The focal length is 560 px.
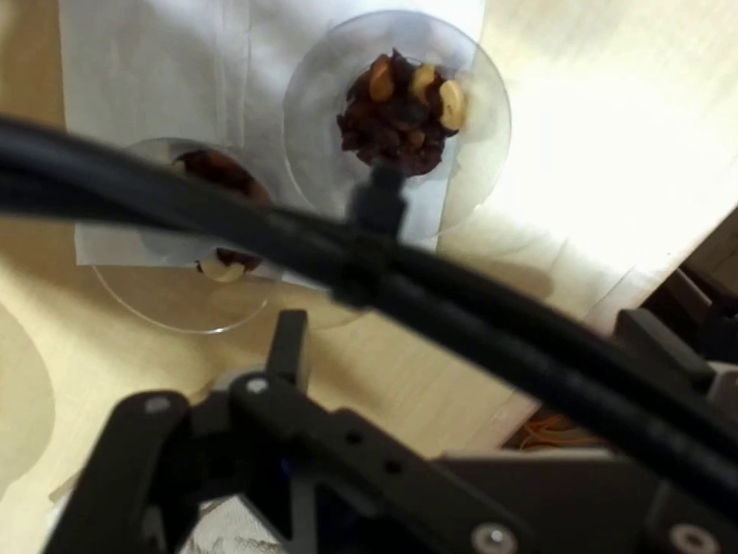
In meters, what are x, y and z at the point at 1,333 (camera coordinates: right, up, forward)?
(-0.227, -0.035, 0.345)

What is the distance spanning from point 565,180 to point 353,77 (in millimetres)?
119

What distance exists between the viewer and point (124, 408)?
0.343ft

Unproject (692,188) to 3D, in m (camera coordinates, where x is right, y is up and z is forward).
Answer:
(0.163, 0.044, 0.288)

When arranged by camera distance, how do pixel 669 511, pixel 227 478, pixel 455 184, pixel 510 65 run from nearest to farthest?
pixel 669 511 → pixel 227 478 → pixel 510 65 → pixel 455 184

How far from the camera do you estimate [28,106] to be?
0.291m

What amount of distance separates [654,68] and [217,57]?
0.683 ft

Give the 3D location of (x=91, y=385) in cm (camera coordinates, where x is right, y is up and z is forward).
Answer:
(-17.7, -6.9, 35.5)

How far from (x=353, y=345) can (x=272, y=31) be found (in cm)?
17.4

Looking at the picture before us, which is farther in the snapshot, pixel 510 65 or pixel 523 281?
pixel 523 281

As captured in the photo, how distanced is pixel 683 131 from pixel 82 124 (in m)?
0.302

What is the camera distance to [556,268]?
30.7cm

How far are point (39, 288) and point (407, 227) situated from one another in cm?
22.0

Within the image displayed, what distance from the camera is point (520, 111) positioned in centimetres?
27.8

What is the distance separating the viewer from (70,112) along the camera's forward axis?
0.947 feet

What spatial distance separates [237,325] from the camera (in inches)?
13.06

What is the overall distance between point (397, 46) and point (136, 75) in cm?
13.1

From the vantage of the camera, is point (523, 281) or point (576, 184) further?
point (523, 281)

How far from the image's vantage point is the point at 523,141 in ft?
0.930

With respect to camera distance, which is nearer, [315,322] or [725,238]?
[315,322]

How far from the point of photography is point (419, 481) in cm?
8.2

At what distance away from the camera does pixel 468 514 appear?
0.241ft

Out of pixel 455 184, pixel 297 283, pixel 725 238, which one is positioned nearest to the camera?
pixel 455 184
